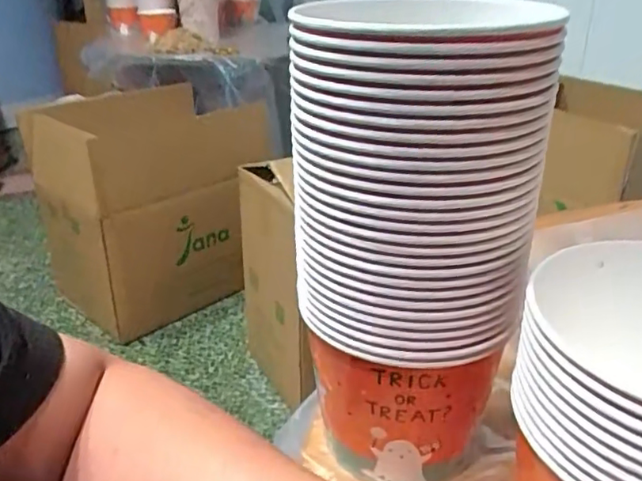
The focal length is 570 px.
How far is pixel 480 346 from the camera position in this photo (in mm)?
375

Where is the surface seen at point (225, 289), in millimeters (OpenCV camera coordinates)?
(-348, 177, 2079)

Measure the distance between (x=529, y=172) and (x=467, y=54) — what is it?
0.301 ft

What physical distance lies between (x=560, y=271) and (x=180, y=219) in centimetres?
156.3

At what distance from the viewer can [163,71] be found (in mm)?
2143

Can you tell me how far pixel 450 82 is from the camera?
0.912 feet

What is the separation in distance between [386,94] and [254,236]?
125.1cm

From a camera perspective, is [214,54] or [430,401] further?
[214,54]

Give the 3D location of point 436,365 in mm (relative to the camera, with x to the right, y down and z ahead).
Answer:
(74, 80, 370)

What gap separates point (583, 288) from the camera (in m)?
0.380

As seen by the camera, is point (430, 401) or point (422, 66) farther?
point (430, 401)

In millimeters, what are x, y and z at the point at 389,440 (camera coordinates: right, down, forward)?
(49, 144, 417)

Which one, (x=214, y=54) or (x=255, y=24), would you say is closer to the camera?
(x=214, y=54)

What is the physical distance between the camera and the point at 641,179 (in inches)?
56.25

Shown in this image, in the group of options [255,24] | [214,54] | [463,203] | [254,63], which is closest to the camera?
[463,203]

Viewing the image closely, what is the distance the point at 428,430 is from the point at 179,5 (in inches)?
78.45

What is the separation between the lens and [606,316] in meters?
0.384

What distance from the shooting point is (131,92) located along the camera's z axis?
6.796 ft

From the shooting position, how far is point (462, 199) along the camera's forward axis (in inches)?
12.45

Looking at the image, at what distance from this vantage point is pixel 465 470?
461 millimetres

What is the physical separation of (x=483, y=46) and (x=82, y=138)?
1451 millimetres

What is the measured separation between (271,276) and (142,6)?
126.6 centimetres

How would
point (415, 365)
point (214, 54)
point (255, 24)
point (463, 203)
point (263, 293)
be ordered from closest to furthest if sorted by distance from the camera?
1. point (463, 203)
2. point (415, 365)
3. point (263, 293)
4. point (214, 54)
5. point (255, 24)
